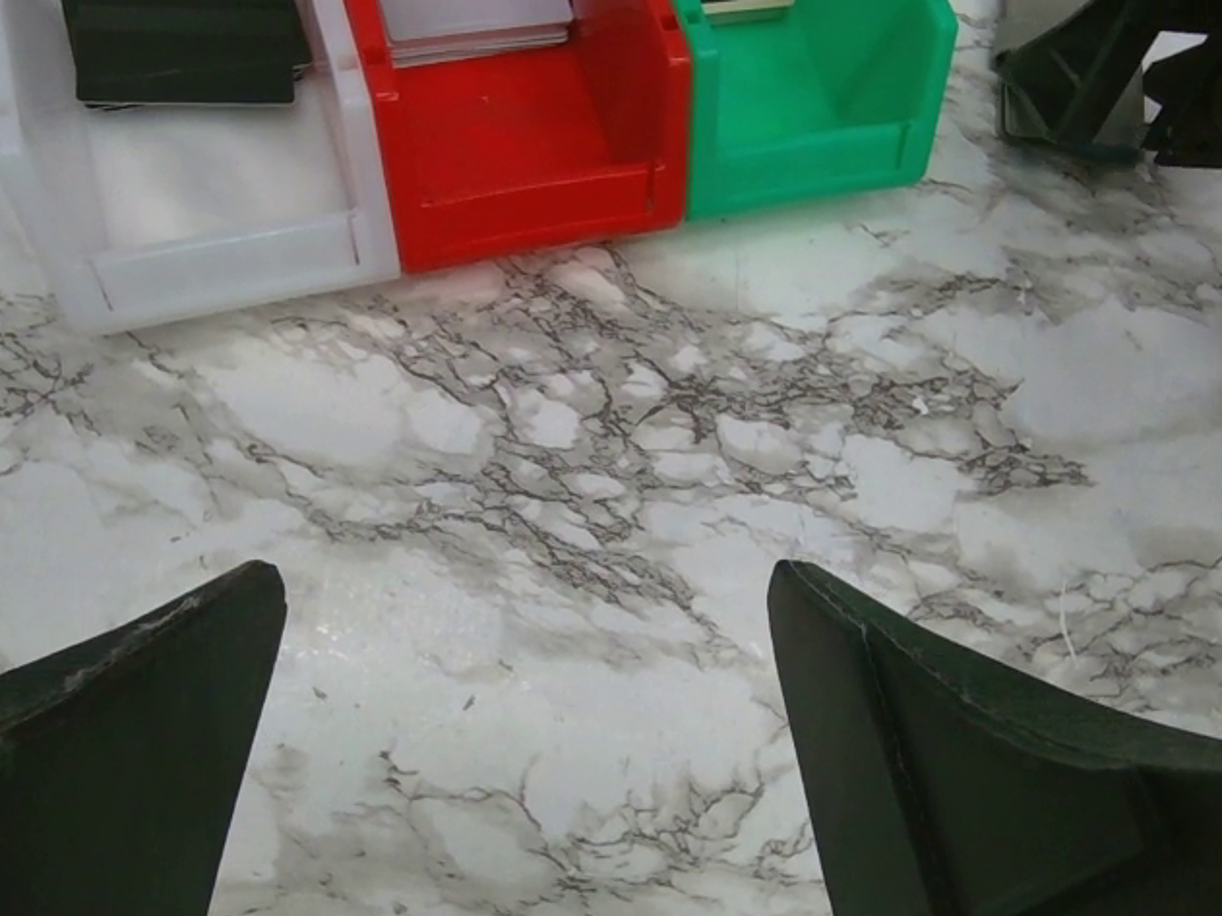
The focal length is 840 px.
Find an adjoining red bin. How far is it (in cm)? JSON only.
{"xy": [529, 136], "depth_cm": 38.3}
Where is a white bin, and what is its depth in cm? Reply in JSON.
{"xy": [200, 212], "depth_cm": 35.0}
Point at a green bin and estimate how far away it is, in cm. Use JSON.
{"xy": [820, 78], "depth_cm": 41.4}
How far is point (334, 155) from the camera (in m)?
0.366
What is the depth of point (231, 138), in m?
0.360
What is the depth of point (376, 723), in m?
0.312
